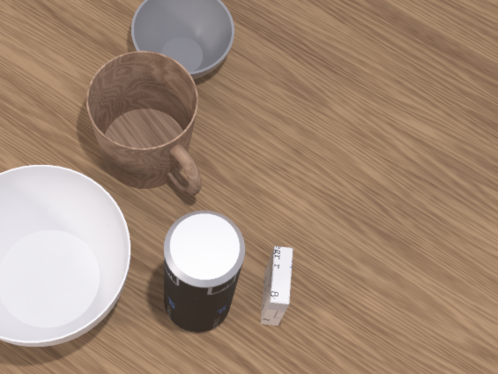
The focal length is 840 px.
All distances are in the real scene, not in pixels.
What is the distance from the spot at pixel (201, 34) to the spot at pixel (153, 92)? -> 8.5 cm.
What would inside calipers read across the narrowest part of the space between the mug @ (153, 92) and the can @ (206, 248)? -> 4.9 cm.
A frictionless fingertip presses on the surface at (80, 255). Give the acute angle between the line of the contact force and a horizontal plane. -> 90°.
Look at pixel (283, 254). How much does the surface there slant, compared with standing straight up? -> 90°.
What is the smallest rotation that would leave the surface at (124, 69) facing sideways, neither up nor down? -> 4°.
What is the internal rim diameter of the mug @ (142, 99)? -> 8.2 cm.
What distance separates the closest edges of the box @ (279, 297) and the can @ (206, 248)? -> 2.5 cm.
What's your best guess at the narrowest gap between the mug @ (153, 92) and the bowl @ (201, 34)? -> 1.3 cm.
